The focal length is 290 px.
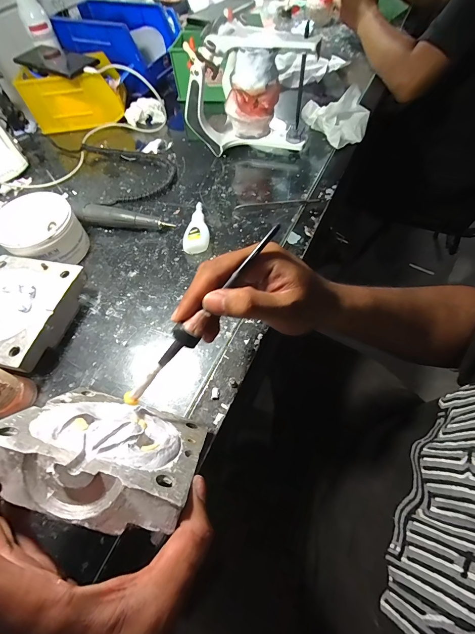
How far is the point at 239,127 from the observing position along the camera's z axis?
1.555 feet

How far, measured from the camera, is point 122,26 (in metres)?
0.54

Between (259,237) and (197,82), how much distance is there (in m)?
0.23

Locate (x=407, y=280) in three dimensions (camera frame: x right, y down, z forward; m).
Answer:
(0.816, -0.176, 1.394)

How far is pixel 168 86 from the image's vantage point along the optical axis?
0.65m

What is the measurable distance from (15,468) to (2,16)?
2.573 feet

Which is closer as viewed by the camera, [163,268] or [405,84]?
[163,268]

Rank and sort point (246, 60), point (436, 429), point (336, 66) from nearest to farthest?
1. point (436, 429)
2. point (246, 60)
3. point (336, 66)

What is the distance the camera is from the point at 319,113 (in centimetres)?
51.5

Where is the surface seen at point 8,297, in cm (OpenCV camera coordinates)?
(-25.2, -2.1, 31.9)

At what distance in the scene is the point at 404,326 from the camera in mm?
289

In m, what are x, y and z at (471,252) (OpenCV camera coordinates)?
(1.013, -0.281, 1.256)

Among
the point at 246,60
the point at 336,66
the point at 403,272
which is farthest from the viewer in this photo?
the point at 403,272

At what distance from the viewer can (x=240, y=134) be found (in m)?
0.48

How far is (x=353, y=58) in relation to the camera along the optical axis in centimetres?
69.1

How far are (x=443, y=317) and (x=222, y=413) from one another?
247 mm

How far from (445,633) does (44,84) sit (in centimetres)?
81.6

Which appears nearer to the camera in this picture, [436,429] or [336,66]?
[436,429]

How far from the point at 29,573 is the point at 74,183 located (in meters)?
0.53

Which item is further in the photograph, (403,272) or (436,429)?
(403,272)

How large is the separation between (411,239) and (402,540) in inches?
50.26

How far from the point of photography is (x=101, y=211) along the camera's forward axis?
1.349ft

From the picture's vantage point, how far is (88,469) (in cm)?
15.9
